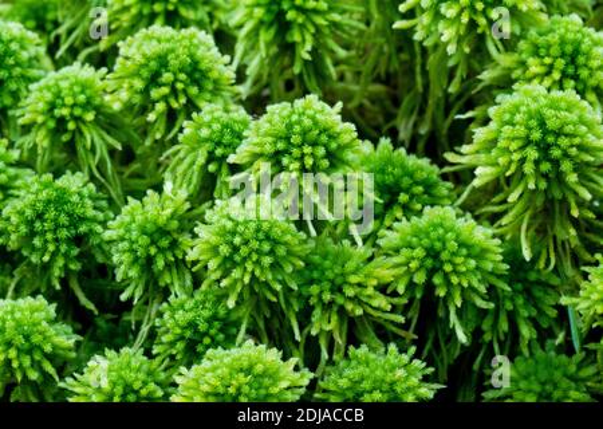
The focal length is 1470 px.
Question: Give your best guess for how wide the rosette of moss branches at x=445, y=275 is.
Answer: 16 mm.

